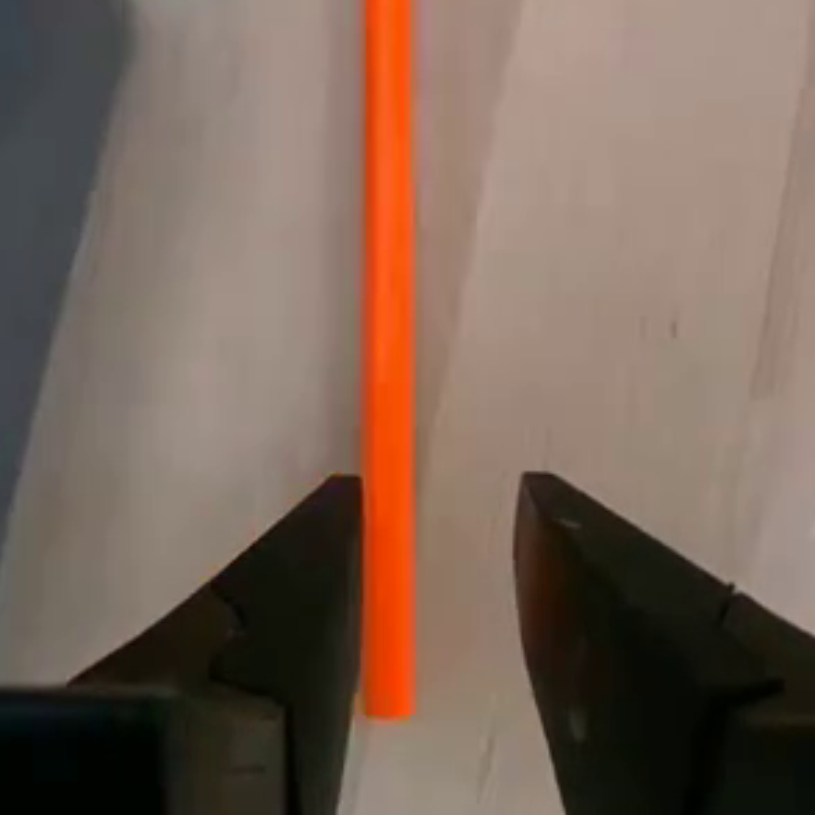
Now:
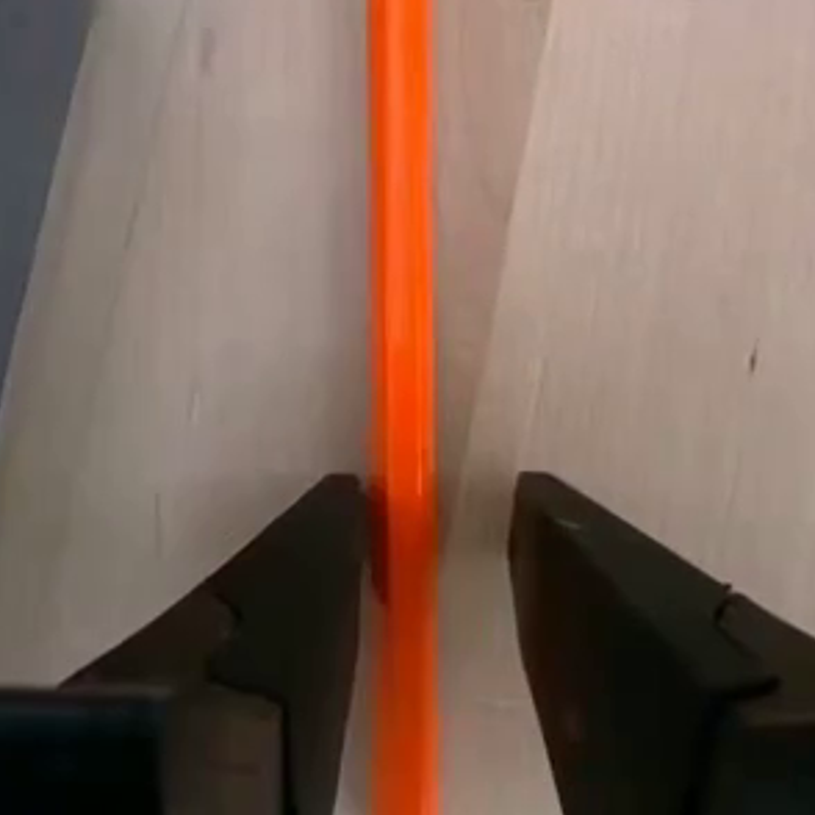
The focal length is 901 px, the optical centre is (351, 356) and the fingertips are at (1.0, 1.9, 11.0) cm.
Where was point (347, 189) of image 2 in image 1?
[344, 206]
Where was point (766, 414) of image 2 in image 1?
[684, 376]
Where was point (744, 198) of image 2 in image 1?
[664, 205]
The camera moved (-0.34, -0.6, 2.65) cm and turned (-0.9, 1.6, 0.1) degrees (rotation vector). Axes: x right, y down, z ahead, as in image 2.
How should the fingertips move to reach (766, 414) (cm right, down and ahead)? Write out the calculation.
Match in image 1: (684, 376)
Lens distortion: small
Corrected for the turn = (684, 376) rotated by (0.9, -1.6, -0.1) degrees = (656, 361)
Disparity in x = 656 − 766 = -110 px
Pixels from centre = 656 − 351 = 305 px
Depth = (focal length × move right − pixels from centre × move ahead) ÷ disparity = (901 × (-0.34) − 305 × 2.65) ÷ (-110) = (-306.34 − 808.25) ÷ (-110) = -1114.59 ÷ (-110) = 10.1 cm
Right of the camera = (x − centre x) × depth ÷ focal length = (766 − 351) × 10.1 ÷ 901 = 4.7 cm
Down from the camera = (y − centre y) × depth ÷ focal length = (414 − 356) × 10.1 ÷ 901 = 0.7 cm
Offset = (right, down, depth) − fingertips = (4.7, 0.7, 10.1) − (1.0, 1.9, 11.0) = (3.7, -1.2, -0.9) cm
Would the fingertips close on that exact spot? maybe
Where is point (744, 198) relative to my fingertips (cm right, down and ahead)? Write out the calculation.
Match in image 1: (664, 205)
Lens distortion: small
Corrected for the turn = (664, 205) rotated by (0.9, -1.6, -0.1) degrees = (637, 191)
Disparity in x = 637 − 744 = -107 px
Pixels from centre = 637 − 351 = 286 px
Depth = (focal length × move right − pixels from centre × move ahead) ÷ disparity = (901 × (-0.34) − 286 × 2.65) ÷ (-107) = (-306.34 − 757.9) ÷ (-107) = -1064.24 ÷ (-107) = 9.9 cm
Right of the camera = (x − centre x) × depth ÷ focal length = (744 − 351) × 9.9 ÷ 901 = 4.3 cm
Down from the camera = (y − centre y) × depth ÷ focal length = (198 − 356) × 9.9 ÷ 901 = -1.7 cm
Offset = (right, down, depth) − fingertips = (4.3, -1.7, 9.9) − (1.0, 1.9, 11.0) = (3.3, -3.6, -1.1) cm
Would the fingertips close on that exact spot? no
